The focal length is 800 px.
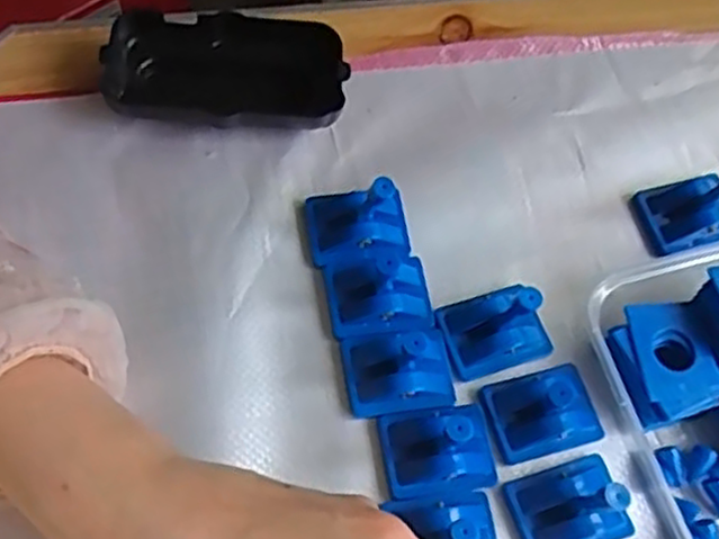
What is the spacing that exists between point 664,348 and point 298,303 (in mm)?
154

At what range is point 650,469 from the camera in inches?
13.59

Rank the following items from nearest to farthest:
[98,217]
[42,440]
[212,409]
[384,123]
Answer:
1. [42,440]
2. [212,409]
3. [98,217]
4. [384,123]

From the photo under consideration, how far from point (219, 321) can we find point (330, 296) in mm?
50

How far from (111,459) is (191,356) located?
0.272ft

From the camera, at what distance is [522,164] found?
1.298ft

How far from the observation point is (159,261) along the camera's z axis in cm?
34.9

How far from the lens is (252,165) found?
0.375 m

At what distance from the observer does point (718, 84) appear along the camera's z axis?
17.11 inches

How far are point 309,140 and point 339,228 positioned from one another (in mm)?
55

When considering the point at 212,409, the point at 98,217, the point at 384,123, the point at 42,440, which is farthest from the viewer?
the point at 384,123

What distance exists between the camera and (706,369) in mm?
346

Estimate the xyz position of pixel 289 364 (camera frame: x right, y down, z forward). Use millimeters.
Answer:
(-30, 40, 338)

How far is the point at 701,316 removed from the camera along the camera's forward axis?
35.6 cm

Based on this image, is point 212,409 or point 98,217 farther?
point 98,217

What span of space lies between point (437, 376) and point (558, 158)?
0.133 metres

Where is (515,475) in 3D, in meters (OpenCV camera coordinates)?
(0.064, 0.085, 0.338)

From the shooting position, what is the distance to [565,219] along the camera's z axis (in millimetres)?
390

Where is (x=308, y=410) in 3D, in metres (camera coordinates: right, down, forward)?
(-0.021, 0.059, 0.333)

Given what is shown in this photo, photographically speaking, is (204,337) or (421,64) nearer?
(204,337)

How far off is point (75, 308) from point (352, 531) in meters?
0.123

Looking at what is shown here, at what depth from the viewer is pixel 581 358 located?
0.365 metres

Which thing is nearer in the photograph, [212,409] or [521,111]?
[212,409]
